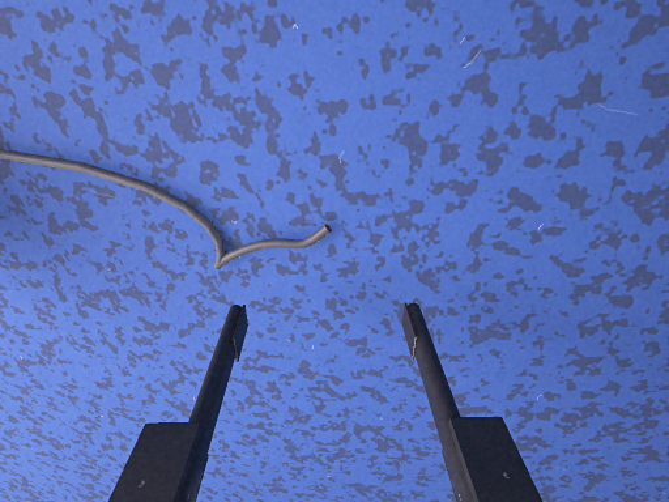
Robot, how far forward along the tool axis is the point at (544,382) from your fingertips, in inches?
0.4

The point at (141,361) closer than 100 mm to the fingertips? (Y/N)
N

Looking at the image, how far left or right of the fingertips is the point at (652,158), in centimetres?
right: 13.2

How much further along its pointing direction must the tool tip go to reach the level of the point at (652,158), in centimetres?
0.6

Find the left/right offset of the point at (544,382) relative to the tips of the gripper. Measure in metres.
right: 0.129

